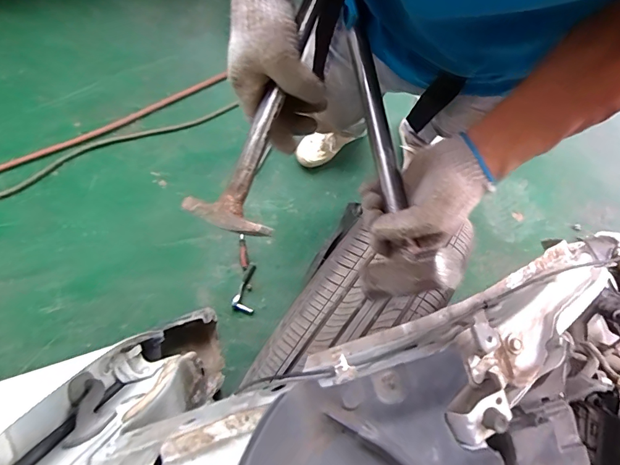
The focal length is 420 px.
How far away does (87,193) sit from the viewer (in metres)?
1.413

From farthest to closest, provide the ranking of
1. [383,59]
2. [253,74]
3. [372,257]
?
[372,257] > [383,59] > [253,74]

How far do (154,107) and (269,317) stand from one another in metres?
0.780

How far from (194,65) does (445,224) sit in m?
1.294

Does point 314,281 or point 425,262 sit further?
point 314,281

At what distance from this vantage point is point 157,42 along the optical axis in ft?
4.744

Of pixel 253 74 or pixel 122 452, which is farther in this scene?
pixel 122 452

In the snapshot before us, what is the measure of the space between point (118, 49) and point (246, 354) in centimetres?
108.4

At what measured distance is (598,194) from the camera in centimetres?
124.1

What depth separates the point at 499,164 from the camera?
37.0 centimetres

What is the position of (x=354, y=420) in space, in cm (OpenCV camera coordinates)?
(4.5, 17.6, 41.9)

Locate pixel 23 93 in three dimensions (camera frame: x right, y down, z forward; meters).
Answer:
(-0.901, -0.451, 1.414)

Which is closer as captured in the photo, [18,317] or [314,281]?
[314,281]

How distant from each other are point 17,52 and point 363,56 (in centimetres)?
139.7

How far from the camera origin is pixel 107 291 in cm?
139.3

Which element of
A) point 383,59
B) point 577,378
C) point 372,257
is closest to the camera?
point 383,59

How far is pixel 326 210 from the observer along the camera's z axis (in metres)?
1.347

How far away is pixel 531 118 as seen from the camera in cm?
35.3

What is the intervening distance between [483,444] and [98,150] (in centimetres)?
138.7

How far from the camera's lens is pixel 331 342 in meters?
0.691

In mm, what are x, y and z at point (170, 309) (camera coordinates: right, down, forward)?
(-416, 226, 1375)

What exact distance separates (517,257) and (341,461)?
1.069 m

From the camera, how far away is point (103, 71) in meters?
1.440
